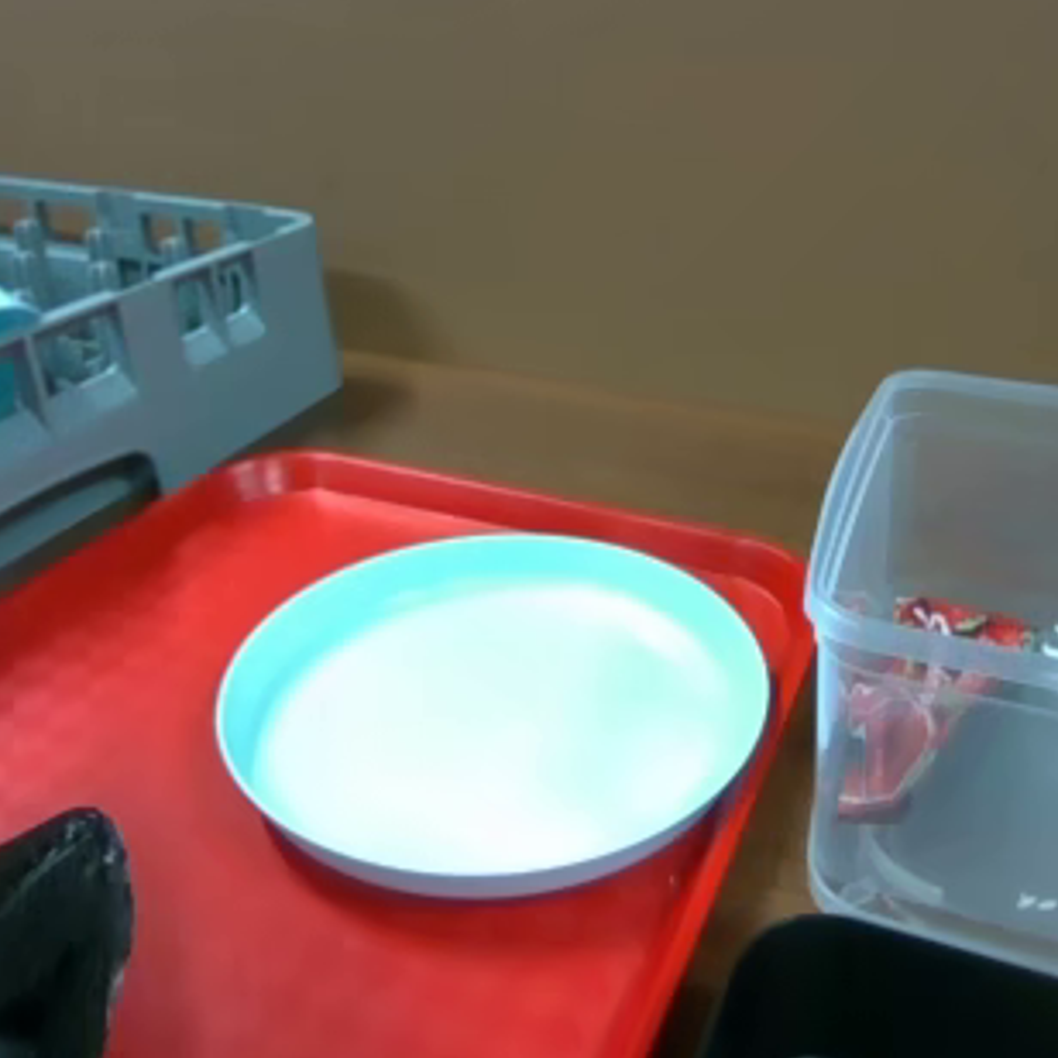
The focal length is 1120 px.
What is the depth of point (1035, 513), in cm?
42.1
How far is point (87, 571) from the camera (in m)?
0.450
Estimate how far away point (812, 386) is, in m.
0.632
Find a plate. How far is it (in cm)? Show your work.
Position in the image: (492, 702)
Opposite edges: (218, 716), (764, 716)
Span in the image = 764 − 218 = 546 px
Real span ≈ 18.1 cm
Depth = focal length × real span / span in the image = 1120 × 18.1 / 546 = 37.1 cm
